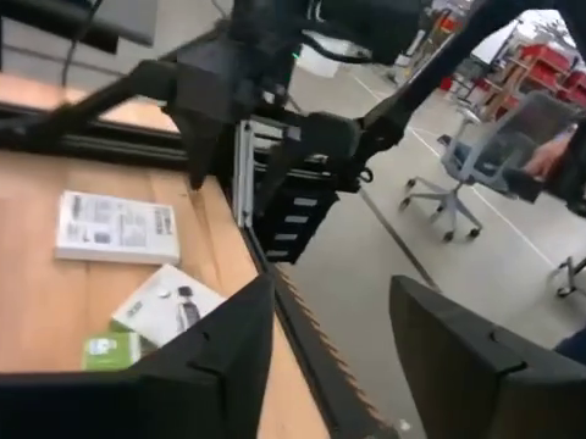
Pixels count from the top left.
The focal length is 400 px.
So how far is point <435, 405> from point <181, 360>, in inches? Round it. Roughly 2 in.
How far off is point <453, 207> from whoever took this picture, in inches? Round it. Roughly 119 in.
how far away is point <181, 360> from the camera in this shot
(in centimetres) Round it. Roughly 6 cm.
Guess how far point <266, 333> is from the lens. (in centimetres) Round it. Roughly 9 cm.
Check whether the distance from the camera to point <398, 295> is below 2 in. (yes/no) No.
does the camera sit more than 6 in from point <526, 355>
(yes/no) No.
